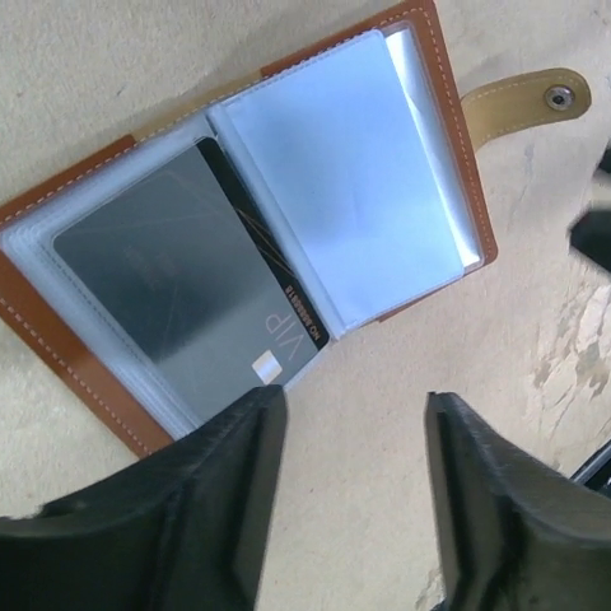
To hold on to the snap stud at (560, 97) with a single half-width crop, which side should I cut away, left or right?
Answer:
left
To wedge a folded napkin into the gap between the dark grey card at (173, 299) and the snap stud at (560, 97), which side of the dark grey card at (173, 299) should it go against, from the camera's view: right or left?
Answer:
right
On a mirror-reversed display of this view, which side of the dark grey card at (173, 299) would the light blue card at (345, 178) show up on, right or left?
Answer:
left
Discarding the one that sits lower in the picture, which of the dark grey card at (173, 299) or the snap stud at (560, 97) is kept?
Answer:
the snap stud
